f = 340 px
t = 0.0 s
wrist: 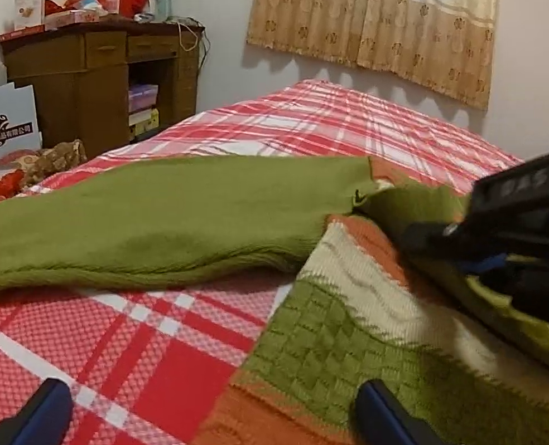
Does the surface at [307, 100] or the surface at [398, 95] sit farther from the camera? surface at [398, 95]
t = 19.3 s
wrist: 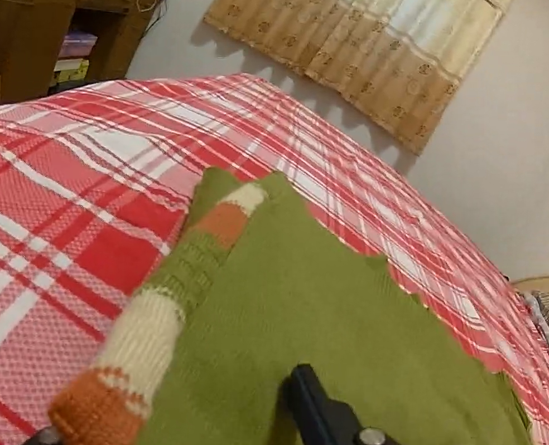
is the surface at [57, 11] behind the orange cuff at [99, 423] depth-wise Yes
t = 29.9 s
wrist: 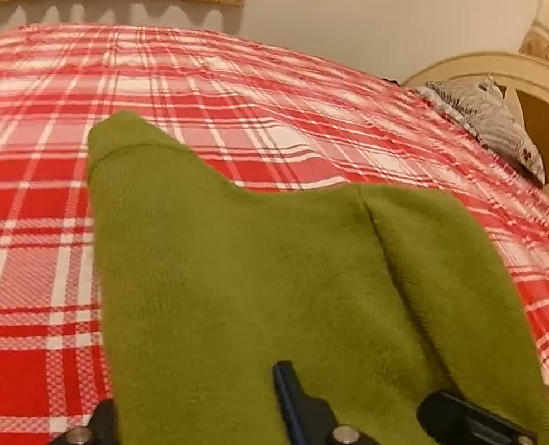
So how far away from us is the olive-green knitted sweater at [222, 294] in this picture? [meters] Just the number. 0.11
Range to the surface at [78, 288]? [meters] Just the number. 0.15
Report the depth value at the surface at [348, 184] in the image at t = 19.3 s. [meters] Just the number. 0.57
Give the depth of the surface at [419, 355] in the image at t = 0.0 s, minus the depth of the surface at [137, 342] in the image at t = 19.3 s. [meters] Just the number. 0.04
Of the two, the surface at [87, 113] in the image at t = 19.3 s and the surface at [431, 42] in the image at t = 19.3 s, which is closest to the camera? surface at [87, 113] in the image at t = 19.3 s
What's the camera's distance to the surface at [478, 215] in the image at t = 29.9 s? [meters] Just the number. 0.45
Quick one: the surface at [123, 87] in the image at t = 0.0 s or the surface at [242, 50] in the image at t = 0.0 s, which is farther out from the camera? surface at [242, 50] in the image at t = 0.0 s
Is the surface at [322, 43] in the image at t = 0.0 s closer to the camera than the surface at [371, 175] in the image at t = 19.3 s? No
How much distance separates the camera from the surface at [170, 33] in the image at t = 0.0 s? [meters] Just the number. 1.64
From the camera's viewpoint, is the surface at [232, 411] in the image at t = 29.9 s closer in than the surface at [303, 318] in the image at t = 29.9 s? Yes
